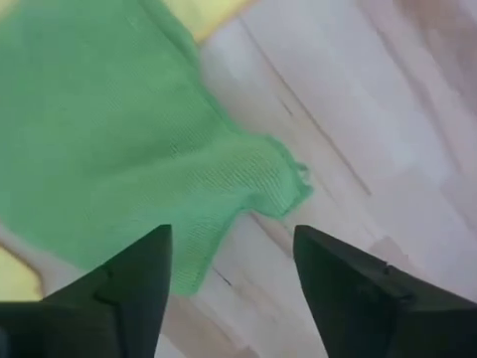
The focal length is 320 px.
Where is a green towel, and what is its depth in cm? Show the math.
Location: (103, 129)
Edges: (13, 231), (199, 68)
Span in the image = sqrt((199 - 13)^2 + (231 - 68)^2) = 247 px
Physical span ≈ 17.2 cm
Distance = focal length * physical span / span in the image = 320 * 17.2 / 247 = 22.3 cm
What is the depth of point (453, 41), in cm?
19.7
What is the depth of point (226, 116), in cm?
20.9
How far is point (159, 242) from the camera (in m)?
0.089
